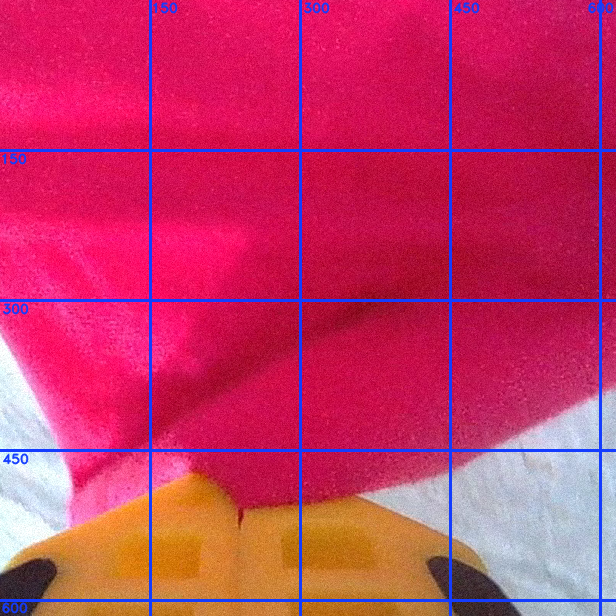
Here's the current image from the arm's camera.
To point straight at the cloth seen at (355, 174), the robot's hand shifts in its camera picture up.
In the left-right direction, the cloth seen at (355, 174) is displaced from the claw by 2.9 cm to the right.
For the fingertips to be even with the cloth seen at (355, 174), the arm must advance 7.6 cm.
